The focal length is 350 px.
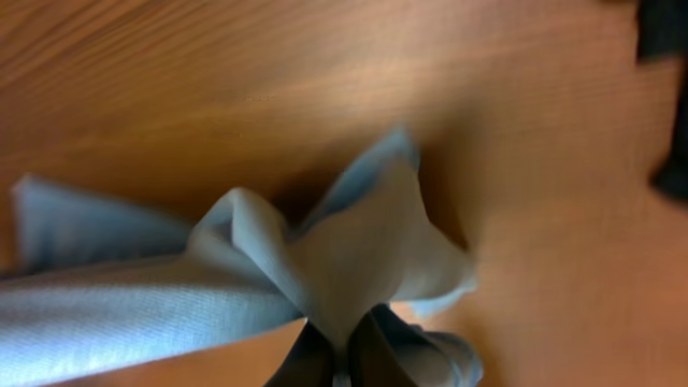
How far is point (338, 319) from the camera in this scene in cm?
7.8

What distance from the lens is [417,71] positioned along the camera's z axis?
10.82 inches

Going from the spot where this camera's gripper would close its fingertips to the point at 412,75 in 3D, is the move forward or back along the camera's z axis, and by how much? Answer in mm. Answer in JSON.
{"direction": "forward", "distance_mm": 182}

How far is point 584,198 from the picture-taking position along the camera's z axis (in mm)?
278

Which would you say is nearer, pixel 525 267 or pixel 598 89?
pixel 598 89

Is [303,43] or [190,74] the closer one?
[303,43]

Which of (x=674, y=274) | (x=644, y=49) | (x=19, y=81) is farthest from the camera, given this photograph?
(x=19, y=81)

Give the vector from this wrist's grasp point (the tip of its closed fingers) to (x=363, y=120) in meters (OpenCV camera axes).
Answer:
(0.020, -0.095, 0.200)

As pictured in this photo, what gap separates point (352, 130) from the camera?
29.9 centimetres

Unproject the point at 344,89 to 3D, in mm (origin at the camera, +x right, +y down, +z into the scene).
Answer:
(3, -85, 290)

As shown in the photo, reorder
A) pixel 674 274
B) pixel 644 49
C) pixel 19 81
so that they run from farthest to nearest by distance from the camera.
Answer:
pixel 19 81, pixel 674 274, pixel 644 49

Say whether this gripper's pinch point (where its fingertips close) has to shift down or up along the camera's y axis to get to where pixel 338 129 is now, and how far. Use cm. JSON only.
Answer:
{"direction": "up", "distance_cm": 8.9}

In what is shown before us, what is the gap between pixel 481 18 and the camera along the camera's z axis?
25.5cm

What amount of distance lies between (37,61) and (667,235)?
0.585 m

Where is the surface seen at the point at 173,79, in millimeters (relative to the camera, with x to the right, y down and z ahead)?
(-153, -104, 317)

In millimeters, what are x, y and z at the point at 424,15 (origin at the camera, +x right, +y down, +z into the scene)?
(63, -133, 262)

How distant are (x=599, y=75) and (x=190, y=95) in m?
0.332

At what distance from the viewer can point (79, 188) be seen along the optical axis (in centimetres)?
37.7

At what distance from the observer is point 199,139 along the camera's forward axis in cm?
33.1

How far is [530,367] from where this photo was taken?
0.333 m

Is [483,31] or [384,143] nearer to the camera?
[483,31]

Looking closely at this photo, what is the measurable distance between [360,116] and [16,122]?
369mm

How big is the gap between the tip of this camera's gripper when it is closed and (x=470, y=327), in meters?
0.285

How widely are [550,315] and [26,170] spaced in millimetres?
561

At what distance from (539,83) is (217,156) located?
0.280 meters

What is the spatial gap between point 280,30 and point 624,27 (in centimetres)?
25.1

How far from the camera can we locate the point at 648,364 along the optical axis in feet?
1.013
